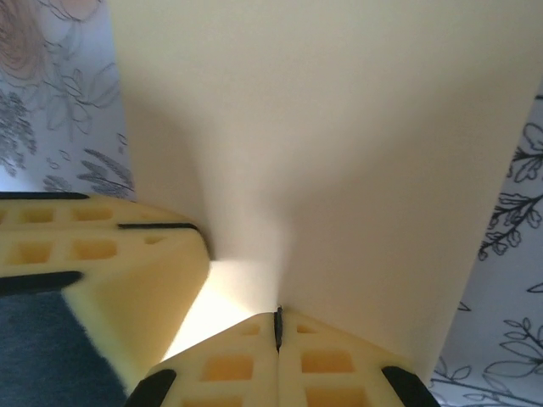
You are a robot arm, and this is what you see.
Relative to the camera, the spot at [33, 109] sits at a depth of twelve centimetres.
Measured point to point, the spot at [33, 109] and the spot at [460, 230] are fourteen centimetres apart.
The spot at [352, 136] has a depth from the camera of seven centimetres.
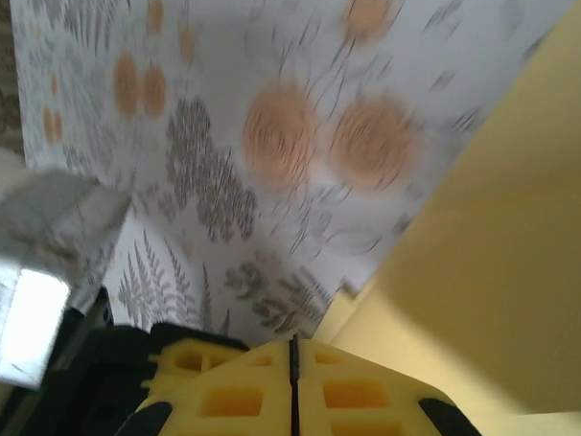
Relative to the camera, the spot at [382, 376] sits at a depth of seven centimetres.
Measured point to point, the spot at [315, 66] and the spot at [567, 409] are twelve centimetres apart.
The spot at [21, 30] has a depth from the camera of forty-two centimetres.
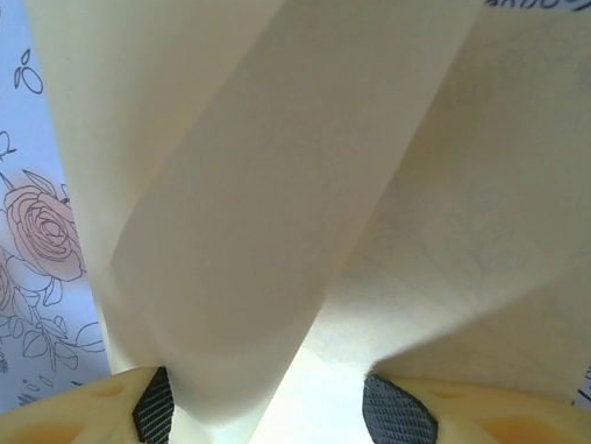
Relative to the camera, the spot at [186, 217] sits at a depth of eight centimetres.
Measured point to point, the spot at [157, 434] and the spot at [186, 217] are four centimetres apart.
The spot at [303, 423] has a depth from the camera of ten centimetres.
